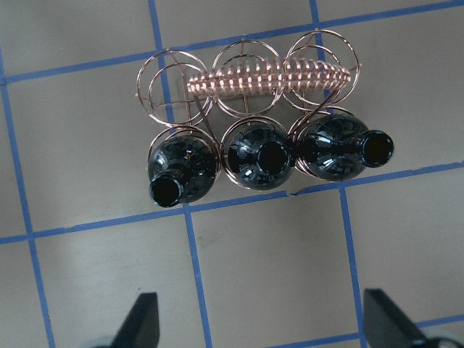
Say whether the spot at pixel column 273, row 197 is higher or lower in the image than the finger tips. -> The spot at pixel column 273, row 197 is higher in the image.
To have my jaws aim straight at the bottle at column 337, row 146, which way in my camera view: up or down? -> Up, in the camera frame.
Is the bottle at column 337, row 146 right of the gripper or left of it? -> Hmm, right.
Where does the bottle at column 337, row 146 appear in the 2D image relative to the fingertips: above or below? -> The bottle at column 337, row 146 appears above the fingertips in the 2D image.
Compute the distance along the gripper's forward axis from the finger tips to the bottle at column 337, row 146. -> Something like 0.168 meters.
